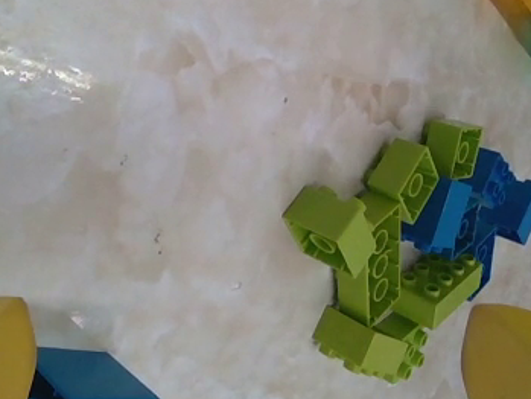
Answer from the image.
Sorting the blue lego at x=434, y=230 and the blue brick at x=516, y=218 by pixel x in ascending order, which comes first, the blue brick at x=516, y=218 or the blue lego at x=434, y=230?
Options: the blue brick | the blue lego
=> the blue lego
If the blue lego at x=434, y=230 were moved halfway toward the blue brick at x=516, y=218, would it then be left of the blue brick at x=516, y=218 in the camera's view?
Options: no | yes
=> yes
